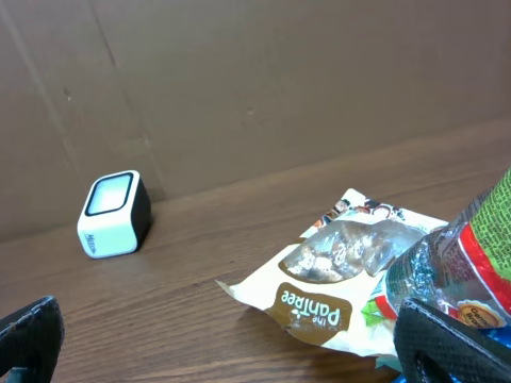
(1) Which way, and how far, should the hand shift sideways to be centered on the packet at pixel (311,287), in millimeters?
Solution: Right by 74 mm.
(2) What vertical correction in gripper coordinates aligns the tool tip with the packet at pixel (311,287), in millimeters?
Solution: Down by 134 mm.
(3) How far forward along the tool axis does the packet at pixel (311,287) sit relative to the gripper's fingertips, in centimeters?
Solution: 17.0 cm.
